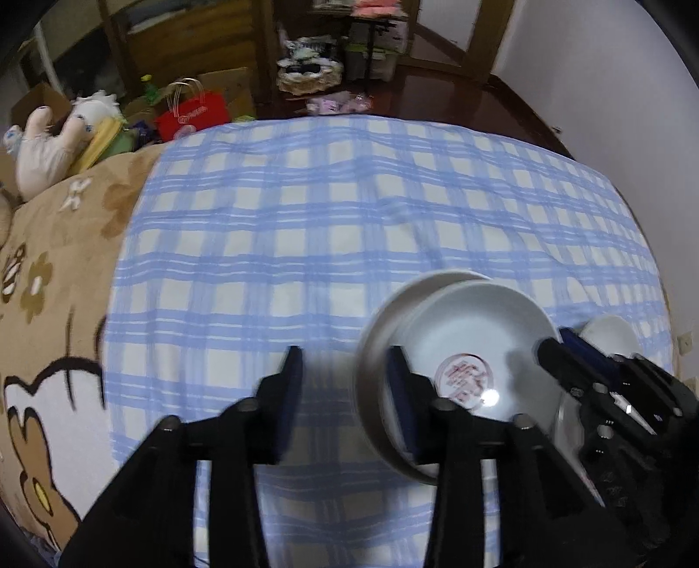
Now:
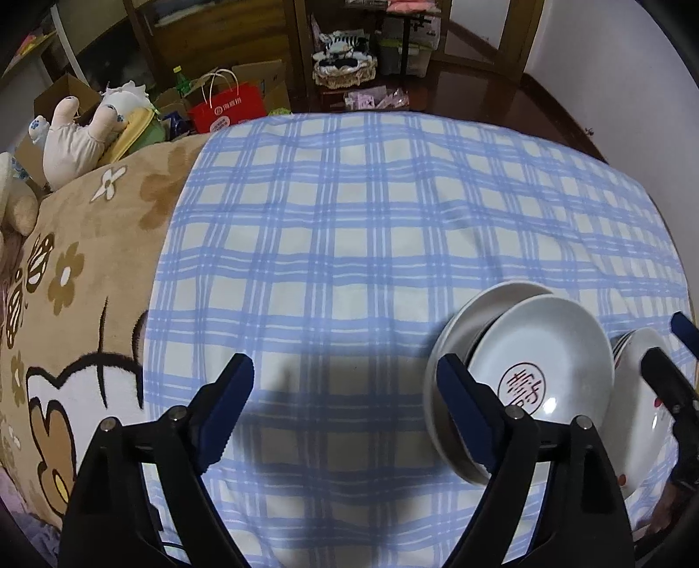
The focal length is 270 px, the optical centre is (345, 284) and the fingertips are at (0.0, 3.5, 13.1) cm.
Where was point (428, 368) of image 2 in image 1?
[363, 361]
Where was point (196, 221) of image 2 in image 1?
[150, 228]
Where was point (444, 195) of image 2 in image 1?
[384, 192]
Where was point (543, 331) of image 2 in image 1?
[482, 321]
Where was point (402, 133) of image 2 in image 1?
[346, 134]
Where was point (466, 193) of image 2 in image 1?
[407, 189]
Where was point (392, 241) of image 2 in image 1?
[330, 240]
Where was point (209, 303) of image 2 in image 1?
[159, 304]
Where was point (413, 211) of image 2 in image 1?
[353, 210]
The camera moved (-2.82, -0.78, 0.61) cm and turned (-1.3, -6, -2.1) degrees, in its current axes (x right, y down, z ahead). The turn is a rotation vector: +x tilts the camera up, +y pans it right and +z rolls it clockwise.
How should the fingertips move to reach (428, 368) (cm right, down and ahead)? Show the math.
Match in image 1: (363, 361)
Lens distortion: too large to triangulate
Depth by eye ≈ 14.5 cm
Right of the camera ≈ 4.8 cm
Down from the camera ≈ 4.8 cm
Offset = (right, down, depth) − fingertips = (4.8, 4.8, 14.5) − (0.0, 3.5, 13.1) = (4.8, 1.3, 1.4) cm
Between the fingers? maybe
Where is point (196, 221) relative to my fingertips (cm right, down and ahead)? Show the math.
Match in image 1: (150, 228)
Lens distortion: too large to triangulate
Depth by eye ≈ 23.8 cm
Right of the camera ≈ -15.1 cm
Down from the camera ≈ -6.4 cm
Offset = (right, down, depth) − fingertips = (-15.1, -6.4, 23.8) − (0.0, 3.5, 13.1) = (-15.1, -9.9, 10.7) cm
Between the fingers? no
